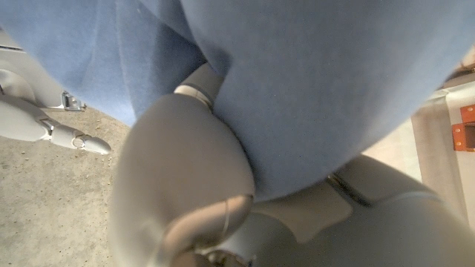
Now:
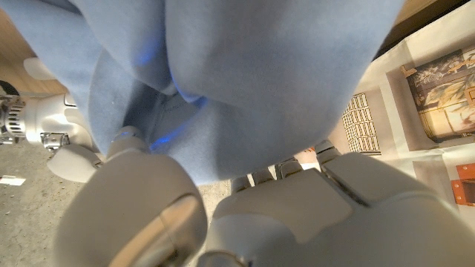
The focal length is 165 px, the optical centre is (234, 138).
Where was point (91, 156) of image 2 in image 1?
[34, 110]
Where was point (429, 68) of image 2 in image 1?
out of view
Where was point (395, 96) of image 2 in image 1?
hidden
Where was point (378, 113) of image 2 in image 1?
hidden
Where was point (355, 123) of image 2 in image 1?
hidden
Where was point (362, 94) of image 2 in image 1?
hidden
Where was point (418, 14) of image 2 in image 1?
out of view
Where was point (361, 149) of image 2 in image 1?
hidden
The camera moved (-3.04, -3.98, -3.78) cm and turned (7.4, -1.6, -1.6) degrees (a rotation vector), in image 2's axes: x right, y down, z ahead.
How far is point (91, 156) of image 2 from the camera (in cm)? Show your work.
Match in image 1: (34, 110)
Lens distortion: small
Corrected for the turn = (34, 110) rotated by (-7.4, 1.6, 1.6) degrees = (48, 127)
Parallax in x = 48 − 91 = -43 px
Pixels from centre = 48 − 234 = -186 px
Depth = (focal length × move right − pixels from centre × move ahead) / parallax = (165 × (-3.04) − (-186) × (-3.78)) / (-43) = (-501.6 − 703.08) / (-43) = -1204.68 / (-43) = 28.0 cm
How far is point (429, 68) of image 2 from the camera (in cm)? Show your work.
Match in image 1: out of view, so can't triangulate
Depth ≈ 26.8 cm
